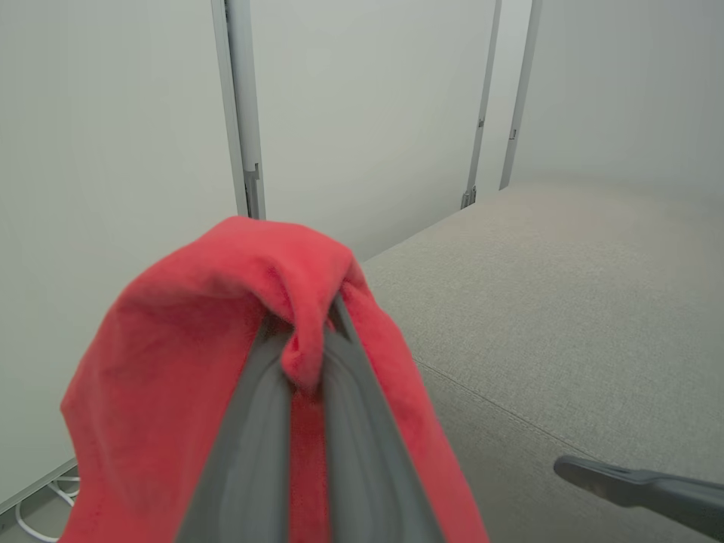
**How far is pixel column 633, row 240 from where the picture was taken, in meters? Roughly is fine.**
0.74

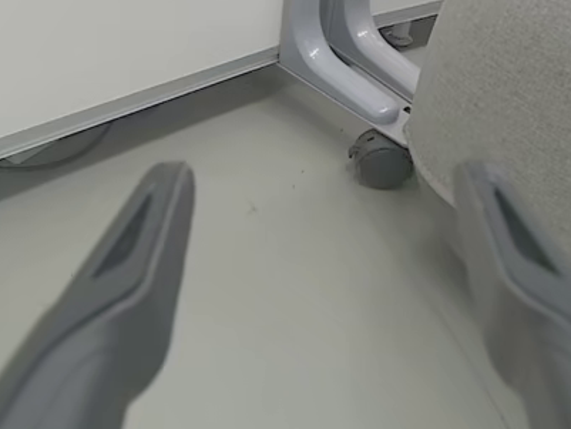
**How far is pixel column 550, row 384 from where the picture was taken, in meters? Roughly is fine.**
0.07

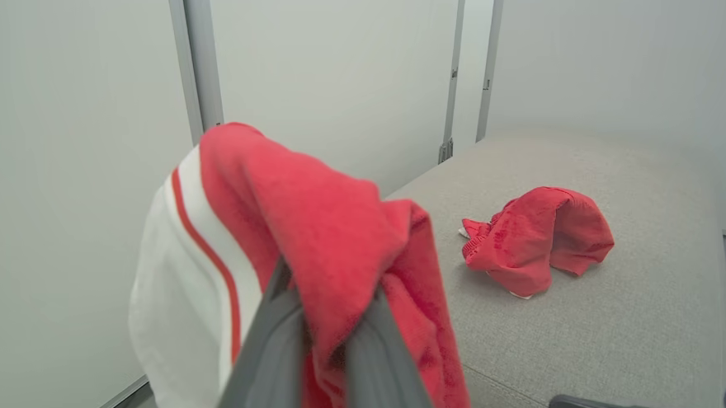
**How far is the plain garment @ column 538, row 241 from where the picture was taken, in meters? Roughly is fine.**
0.49

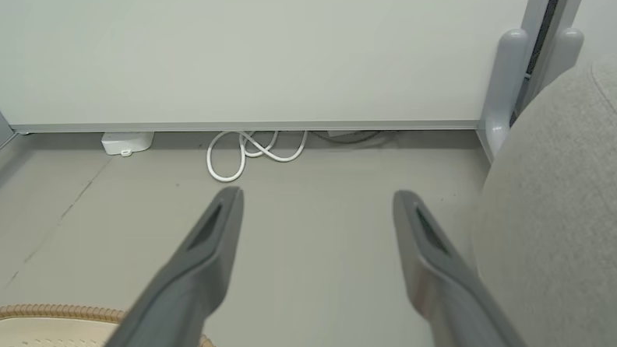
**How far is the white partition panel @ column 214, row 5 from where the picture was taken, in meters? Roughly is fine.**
0.57

